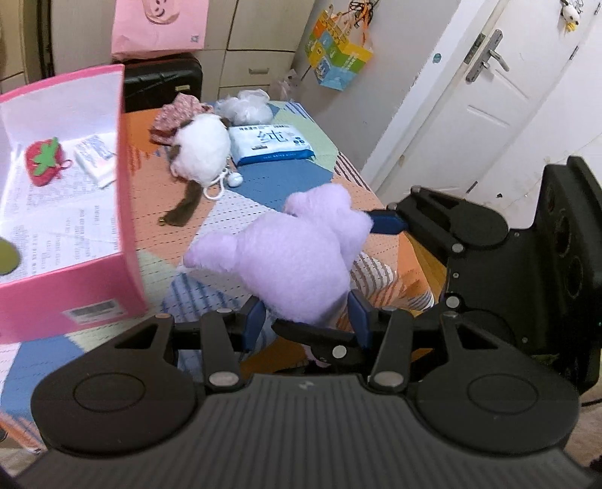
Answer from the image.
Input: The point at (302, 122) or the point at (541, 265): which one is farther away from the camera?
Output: the point at (302, 122)
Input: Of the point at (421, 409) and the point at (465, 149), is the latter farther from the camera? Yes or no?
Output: yes
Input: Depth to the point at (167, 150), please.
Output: around 34.3 centimeters
